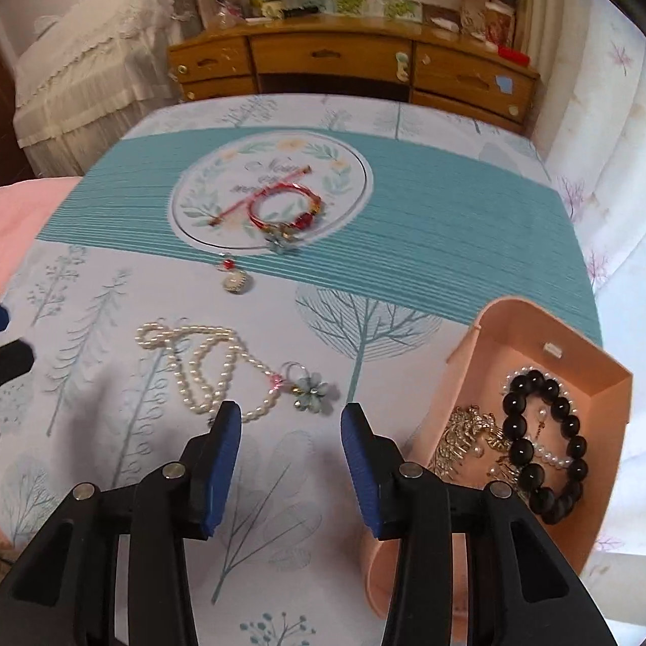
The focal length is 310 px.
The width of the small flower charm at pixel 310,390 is 1.9 cm.
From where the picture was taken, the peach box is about 16.0 cm away.
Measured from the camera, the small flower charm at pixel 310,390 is 18.2 cm away.
